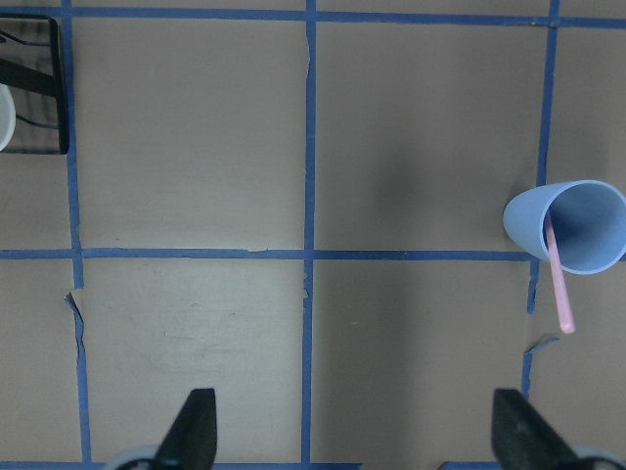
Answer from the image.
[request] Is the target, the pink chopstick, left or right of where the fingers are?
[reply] right
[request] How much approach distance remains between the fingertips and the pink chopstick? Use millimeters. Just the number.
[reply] 203
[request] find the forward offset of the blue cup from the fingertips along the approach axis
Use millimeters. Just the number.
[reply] 277
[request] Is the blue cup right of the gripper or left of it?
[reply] right
